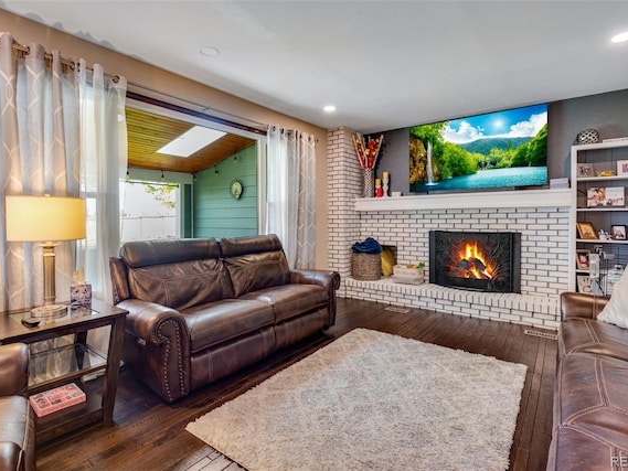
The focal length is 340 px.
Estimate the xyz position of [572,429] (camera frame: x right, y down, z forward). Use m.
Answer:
(0.84, 0.63, 1.05)

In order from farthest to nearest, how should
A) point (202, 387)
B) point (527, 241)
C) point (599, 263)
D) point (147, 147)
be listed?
point (147, 147)
point (527, 241)
point (599, 263)
point (202, 387)

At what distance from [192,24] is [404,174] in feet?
10.6

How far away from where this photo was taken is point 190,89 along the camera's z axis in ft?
10.3

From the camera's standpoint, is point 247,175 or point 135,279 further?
point 247,175

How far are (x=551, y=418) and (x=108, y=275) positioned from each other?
2996 mm

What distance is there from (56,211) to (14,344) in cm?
67

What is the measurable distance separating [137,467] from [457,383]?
6.14 feet

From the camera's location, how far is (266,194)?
12.9 feet

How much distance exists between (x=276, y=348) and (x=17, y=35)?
2673 mm

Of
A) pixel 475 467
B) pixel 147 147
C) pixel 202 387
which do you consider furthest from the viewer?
pixel 147 147

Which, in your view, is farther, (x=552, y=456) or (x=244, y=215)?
(x=244, y=215)

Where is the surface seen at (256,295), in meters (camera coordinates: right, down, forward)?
(-0.48, 0.51, 2.89)

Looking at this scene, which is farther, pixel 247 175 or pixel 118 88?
pixel 247 175

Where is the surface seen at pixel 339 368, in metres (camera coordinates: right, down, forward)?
(0.19, 0.98, 2.47)

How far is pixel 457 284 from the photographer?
408cm

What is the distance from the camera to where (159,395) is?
2108 millimetres

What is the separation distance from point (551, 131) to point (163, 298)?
13.7 feet

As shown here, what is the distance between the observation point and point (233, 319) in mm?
2330

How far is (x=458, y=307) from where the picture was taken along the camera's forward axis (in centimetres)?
386

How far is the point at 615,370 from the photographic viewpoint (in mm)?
1388

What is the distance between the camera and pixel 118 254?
263cm

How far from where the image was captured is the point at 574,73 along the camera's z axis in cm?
285
